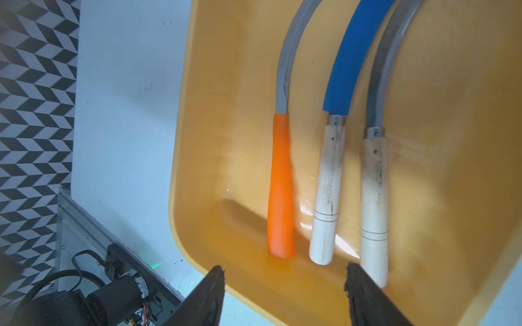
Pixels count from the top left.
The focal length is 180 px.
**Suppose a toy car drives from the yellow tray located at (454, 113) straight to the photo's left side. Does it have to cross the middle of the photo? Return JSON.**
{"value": "yes"}

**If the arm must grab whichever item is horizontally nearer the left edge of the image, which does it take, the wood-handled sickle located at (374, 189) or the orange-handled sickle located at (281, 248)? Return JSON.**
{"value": "the orange-handled sickle"}

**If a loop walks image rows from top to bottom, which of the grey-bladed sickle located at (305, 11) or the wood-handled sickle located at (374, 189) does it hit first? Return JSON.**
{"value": "the grey-bladed sickle"}

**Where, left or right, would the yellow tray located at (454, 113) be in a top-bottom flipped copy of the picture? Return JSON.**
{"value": "right"}

